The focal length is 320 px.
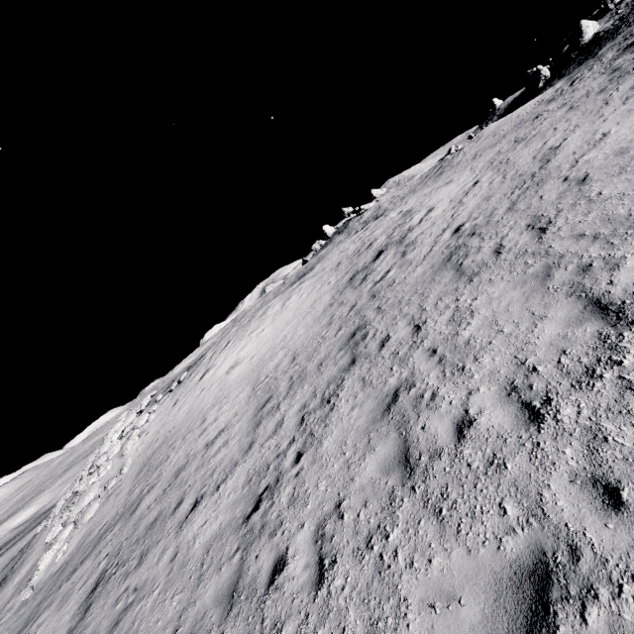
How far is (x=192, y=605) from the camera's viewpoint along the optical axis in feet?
20.9

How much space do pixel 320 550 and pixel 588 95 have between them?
2173 centimetres

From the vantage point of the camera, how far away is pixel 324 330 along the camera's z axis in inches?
523

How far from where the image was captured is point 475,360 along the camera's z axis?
6.32 meters

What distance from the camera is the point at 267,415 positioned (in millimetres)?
10656

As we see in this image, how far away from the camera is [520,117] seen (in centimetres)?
2505

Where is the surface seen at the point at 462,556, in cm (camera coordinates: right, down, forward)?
(179, 296, 392)

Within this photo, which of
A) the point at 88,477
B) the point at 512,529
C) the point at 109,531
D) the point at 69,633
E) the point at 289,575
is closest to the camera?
the point at 512,529

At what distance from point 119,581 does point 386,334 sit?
10.4m

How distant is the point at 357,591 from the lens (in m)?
4.44

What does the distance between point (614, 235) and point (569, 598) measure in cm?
653

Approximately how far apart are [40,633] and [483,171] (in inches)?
1023

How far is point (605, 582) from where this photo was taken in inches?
117

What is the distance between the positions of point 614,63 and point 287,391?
2481 centimetres

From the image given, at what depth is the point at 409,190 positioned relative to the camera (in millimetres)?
35594

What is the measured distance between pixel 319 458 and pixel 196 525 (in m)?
4.19

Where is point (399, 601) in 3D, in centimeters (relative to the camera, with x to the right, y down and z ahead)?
(104, 359, 400)

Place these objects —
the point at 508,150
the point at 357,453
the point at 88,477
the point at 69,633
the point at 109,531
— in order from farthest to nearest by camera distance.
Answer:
1. the point at 88,477
2. the point at 508,150
3. the point at 109,531
4. the point at 69,633
5. the point at 357,453

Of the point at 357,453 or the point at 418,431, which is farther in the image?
the point at 357,453

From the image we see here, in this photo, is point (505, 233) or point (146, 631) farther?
point (505, 233)

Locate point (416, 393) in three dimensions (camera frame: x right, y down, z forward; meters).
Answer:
(2.11, 1.63, 6.71)

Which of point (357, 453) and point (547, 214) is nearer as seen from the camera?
point (357, 453)

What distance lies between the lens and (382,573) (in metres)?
4.40
